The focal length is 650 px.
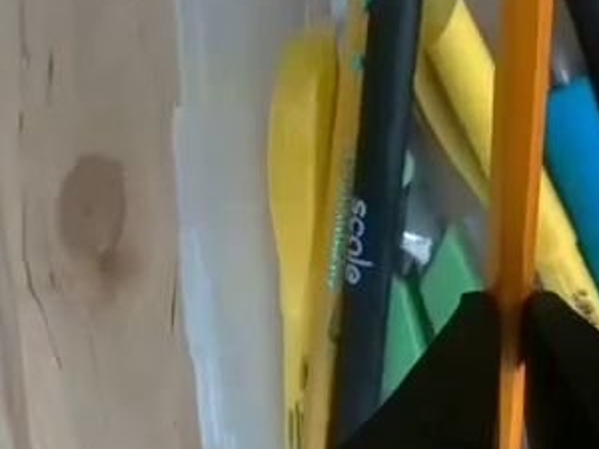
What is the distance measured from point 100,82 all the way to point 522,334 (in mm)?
113

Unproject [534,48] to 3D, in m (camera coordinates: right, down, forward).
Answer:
(0.031, -0.024, 0.081)

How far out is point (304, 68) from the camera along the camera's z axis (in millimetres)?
131

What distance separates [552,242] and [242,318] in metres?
0.081

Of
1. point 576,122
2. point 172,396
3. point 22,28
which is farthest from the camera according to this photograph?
point 172,396

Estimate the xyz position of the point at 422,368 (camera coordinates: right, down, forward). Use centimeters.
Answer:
(1.4, 1.7, 7.4)

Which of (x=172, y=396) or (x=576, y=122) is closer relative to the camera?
(x=576, y=122)

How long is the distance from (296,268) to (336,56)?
0.045m

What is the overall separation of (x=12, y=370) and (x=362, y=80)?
0.420 feet

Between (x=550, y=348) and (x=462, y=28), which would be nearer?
(x=550, y=348)

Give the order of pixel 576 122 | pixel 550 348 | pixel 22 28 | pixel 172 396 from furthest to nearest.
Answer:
1. pixel 172 396
2. pixel 22 28
3. pixel 576 122
4. pixel 550 348

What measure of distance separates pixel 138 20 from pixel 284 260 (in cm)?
6.1

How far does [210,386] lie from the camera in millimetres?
177

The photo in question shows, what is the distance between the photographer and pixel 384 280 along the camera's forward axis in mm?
131

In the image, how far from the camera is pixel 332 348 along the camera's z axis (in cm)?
13.7

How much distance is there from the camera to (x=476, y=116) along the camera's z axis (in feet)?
0.398

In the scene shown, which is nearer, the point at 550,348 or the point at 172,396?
the point at 550,348

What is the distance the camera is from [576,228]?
4.86 inches

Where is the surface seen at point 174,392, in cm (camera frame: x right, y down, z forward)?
(-3.1, 4.4, 18.1)

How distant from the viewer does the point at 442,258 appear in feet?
0.439

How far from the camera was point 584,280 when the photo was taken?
124mm

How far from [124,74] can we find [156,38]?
1.2 cm

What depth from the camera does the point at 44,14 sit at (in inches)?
6.12
